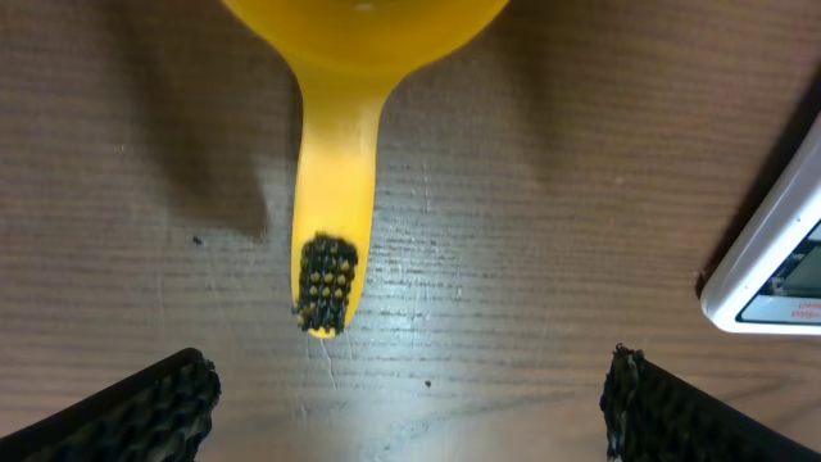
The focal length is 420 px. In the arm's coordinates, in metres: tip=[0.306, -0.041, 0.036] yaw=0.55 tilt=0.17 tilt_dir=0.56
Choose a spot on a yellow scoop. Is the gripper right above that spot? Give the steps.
Yellow scoop: at (352, 44)
Spot straight below the gripper: (385, 271)
Offset right in the image: about -0.008 m
Offset up in the image: about 0.069 m
Image right, in the arm's axes = (cos(yaw), sin(yaw)) = (cos(0.55), sin(0.55)) = (0.853, 0.523)
Image up, in the arm's axes = (-sin(yaw), cos(yaw)) = (-0.523, 0.853)
Move = offset right * image right + offset up * image up = -0.008 * (0.853, 0.523) + 0.069 * (-0.523, 0.853) = (-0.043, 0.055) m
Goal = tip + move = (0.306, -0.041) + (-0.043, 0.055) = (0.263, 0.014) m
Length of the move = sqrt((-0.043)^2 + 0.055^2) = 0.070 m
Lined up (within 0.02 m)? 0.070 >= 0.02, so no
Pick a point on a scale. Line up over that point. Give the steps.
Scale: at (762, 289)
Spot straight below the gripper: (385, 271)
Offset right in the image: about 0.130 m
Offset up in the image: about -0.008 m
Image right, in the arm's axes = (cos(yaw), sin(yaw)) = (cos(0.55), sin(0.55)) = (0.853, 0.523)
Image up, in the arm's axes = (-sin(yaw), cos(yaw)) = (-0.523, 0.853)
Move = offset right * image right + offset up * image up = 0.130 * (0.853, 0.523) + (-0.008) * (-0.523, 0.853) = (0.115, 0.061) m
Goal = tip + move = (0.306, -0.041) + (0.115, 0.061) = (0.421, 0.020) m
Length of the move = sqrt(0.115^2 + 0.061^2) = 0.130 m
Lined up before the move (within 0.02 m)? 0.130 >= 0.02, so no
